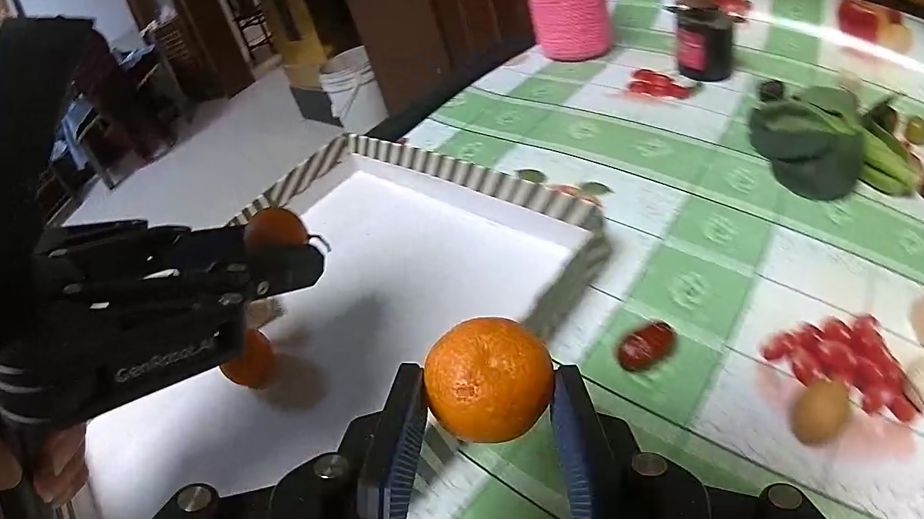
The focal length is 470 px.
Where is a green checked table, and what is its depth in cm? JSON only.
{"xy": [663, 220], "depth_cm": 25.8}
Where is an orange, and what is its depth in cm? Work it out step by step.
Location: (487, 379)
Endpoints: (424, 380), (553, 380)
Apparent span = 553 − 424 = 129 px
Physical span ≈ 3.1 cm
Depth = focal length × physical span ÷ apparent span = 470 × 3.1 ÷ 129 = 11.3 cm
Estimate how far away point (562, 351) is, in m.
0.215
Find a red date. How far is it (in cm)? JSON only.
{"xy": [644, 342], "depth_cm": 19.3}
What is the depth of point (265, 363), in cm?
22.9
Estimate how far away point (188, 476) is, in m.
0.195
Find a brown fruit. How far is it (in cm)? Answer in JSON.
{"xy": [819, 410], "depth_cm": 14.2}
